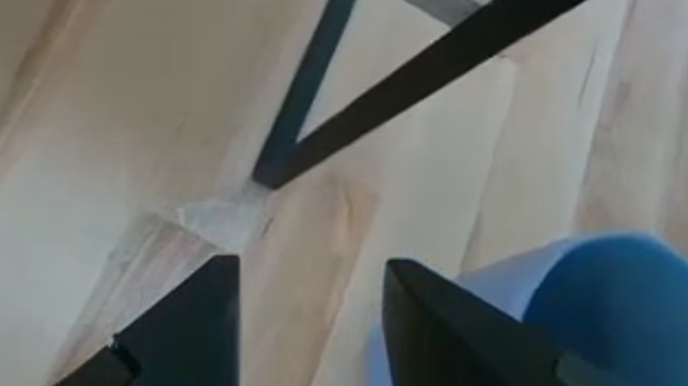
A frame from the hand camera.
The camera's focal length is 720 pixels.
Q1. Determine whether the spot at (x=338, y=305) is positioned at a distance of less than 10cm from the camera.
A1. no

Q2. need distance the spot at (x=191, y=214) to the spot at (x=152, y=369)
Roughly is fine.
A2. Between the spot at (x=191, y=214) and the spot at (x=152, y=369), the distance is 20cm.

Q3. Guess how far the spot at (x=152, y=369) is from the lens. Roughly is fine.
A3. In camera coordinates, the spot at (x=152, y=369) has a depth of 7cm.

